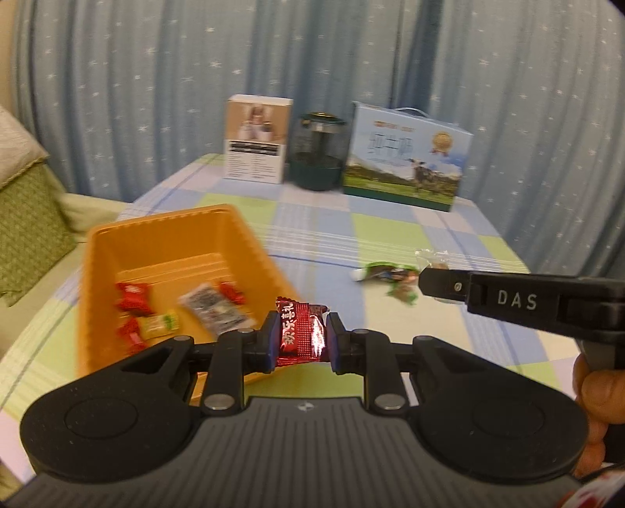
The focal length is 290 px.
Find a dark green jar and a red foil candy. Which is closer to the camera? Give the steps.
Dark green jar: pixel (315, 168), depth ≈ 61.4 cm
Red foil candy: pixel (302, 342), depth ≈ 14.0 cm
Comparison: 14.0 < 61.4
Closer: red foil candy
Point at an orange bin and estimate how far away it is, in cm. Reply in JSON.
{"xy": [176, 251], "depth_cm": 38.4}
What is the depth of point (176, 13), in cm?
59.8
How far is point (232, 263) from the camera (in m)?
0.384
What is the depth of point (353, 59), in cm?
64.5
